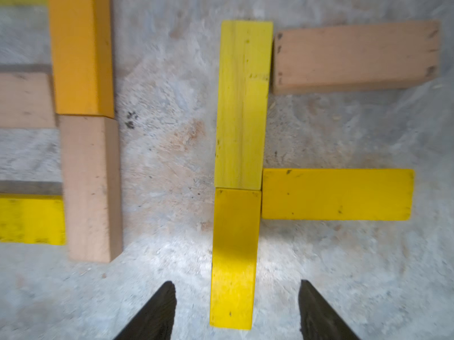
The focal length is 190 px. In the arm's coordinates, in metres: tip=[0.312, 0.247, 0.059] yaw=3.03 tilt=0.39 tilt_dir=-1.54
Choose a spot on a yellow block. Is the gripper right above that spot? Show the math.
Yellow block: at (233, 259)
Where the gripper would land: (238, 258)
Offset right in the picture ≈ -0.003 m
Offset up in the picture ≈ 0.000 m
Picture right, in the arm's axes = (cos(yaw), sin(yaw)) = (cos(3.03), sin(3.03)) = (-0.994, 0.111)
Picture up, in the arm's axes = (-sin(yaw), cos(yaw)) = (-0.111, -0.994)
Move = offset right × picture right + offset up × picture up = -0.003 × (-0.994, 0.111) + 0.000 × (-0.111, -0.994) = (0.003, 0.000) m
Goal = tip + move = (0.312, 0.247) + (0.003, 0.000) = (0.315, 0.247) m
Length of the move = √(0.003² + 0.000²) = 0.003 m
Lined up (within 0.02 m)? 0.003 < 0.02, so yes
